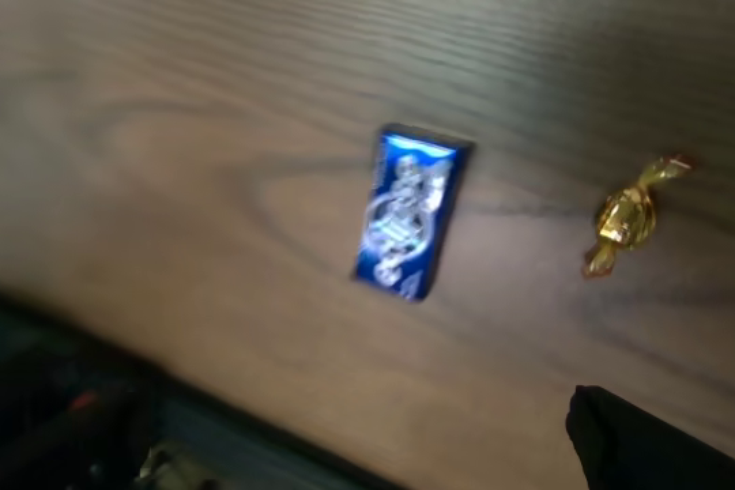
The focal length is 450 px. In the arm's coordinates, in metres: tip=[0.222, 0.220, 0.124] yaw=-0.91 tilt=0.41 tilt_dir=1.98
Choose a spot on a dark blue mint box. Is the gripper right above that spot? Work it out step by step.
Dark blue mint box: at (421, 157)
Where the gripper would land: (480, 215)
Error right in the picture: about -0.025 m
Error up in the picture: about 0.030 m
Picture right, in the arm's axes = (cos(yaw), sin(yaw)) = (cos(-0.91), sin(-0.91)) = (0.614, -0.790)
Picture up, in the arm's axes = (-sin(yaw), cos(yaw)) = (0.790, 0.614)
Move = error right * picture right + error up * picture up = -0.025 * (0.614, -0.790) + 0.030 * (0.790, 0.614) = (0.008, 0.038) m
Target = tip + move = (0.222, 0.220) + (0.008, 0.038) = (0.230, 0.258) m
Distance to move = sqrt(0.008^2 + 0.038^2) = 0.039 m
Lined up (within 0.02 m)? 0.039 >= 0.02, so no
